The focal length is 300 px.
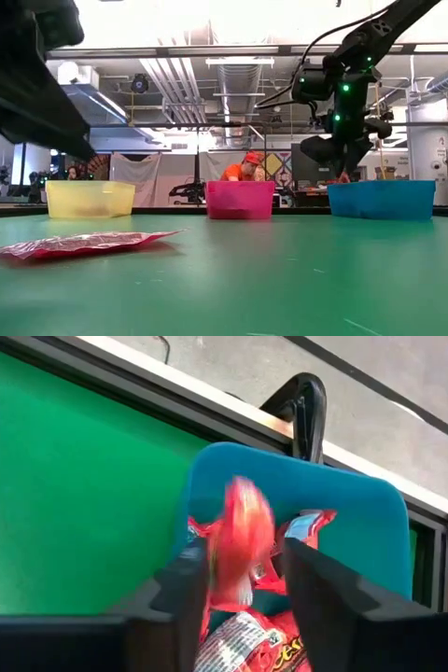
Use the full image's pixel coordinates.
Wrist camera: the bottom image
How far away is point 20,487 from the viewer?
6.60 inches

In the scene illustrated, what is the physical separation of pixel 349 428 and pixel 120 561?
1438 mm

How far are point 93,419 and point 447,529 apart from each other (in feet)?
0.932

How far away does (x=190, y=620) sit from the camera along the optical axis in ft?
0.234

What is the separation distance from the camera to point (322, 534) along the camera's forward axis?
0.207 metres

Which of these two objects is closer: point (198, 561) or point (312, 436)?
point (198, 561)

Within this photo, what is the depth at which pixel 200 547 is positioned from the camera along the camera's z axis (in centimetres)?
9.4

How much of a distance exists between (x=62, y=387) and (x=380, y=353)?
1.831 metres

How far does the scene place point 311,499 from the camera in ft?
0.604

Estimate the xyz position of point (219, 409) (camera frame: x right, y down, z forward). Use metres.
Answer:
(-0.003, -0.063, 0.202)

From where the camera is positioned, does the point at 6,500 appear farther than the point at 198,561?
Yes

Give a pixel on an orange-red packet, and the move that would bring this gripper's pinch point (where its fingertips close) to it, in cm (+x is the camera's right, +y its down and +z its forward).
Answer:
(239, 550), offset (-0.5, 0.0, 1.3)

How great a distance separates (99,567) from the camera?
173 mm

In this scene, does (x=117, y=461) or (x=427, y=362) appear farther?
(x=427, y=362)

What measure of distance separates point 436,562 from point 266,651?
0.168 meters

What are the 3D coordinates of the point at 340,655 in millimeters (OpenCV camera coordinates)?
(26, 34, 68)

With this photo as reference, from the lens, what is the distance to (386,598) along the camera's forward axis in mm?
65

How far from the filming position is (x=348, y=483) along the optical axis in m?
0.167
